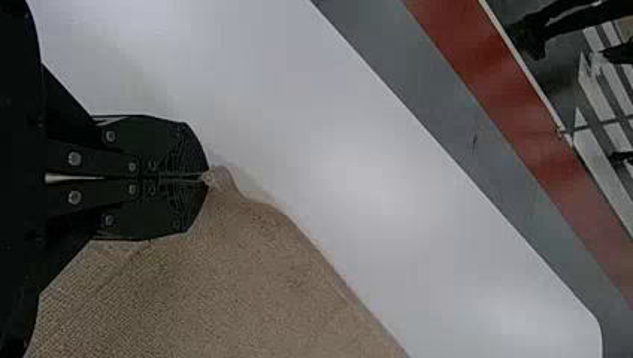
**Question:** How far off is the towel at (x=224, y=275) from whoever took this picture?
**Answer:** 0.23 m

**Question:** For the point at (x=190, y=69) and the point at (x=167, y=169), whose distance to the camera is larger?
**Answer:** the point at (x=190, y=69)

**Question:** The towel at (x=224, y=275) from the point at (x=212, y=21), distance?
**Answer:** 0.20 m

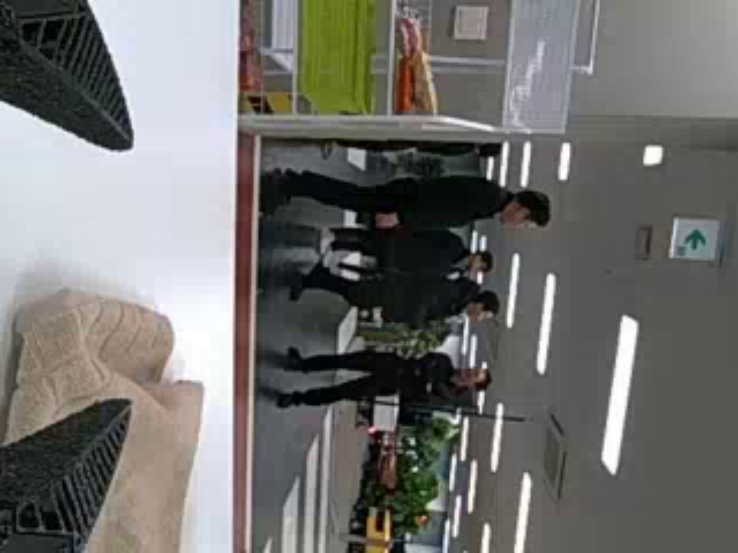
**Question:** How far off is the towel at (x=157, y=459) from whoever took this picture?
**Answer:** 0.39 m

**Question:** For the point at (x=672, y=379) and the point at (x=155, y=49), whose distance to the camera is larger?
**Answer:** the point at (x=672, y=379)

**Question:** The towel at (x=157, y=459) from the point at (x=155, y=49), distance?
**Answer:** 0.34 m

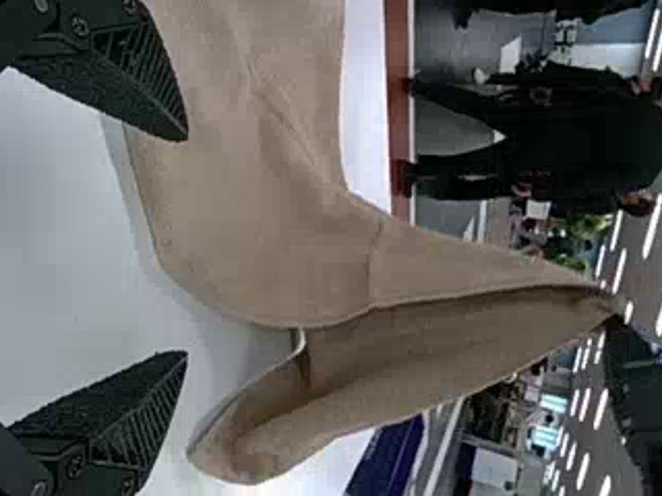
**Question:** How far off is the raised towel at (x=265, y=207) from whoever took this picture?
**Answer:** 0.37 m

**Question:** For the point at (x=605, y=265) and the point at (x=332, y=339), whose distance to the camera is larger?
**Answer:** the point at (x=605, y=265)

**Question:** The point at (x=414, y=131) from the raised towel at (x=265, y=207), distance?
**Answer:** 3.01 m

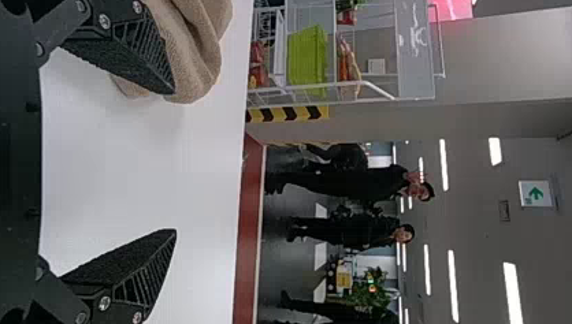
**Question:** How far off is the towel at (x=197, y=59) from whoever took this picture?
**Answer:** 0.35 m

**Question:** For the point at (x=311, y=286) and the point at (x=263, y=131), whose distance to the camera is larger?
**Answer:** the point at (x=311, y=286)

**Question:** The point at (x=311, y=286) from the towel at (x=197, y=59), distance?
**Answer:** 5.98 m

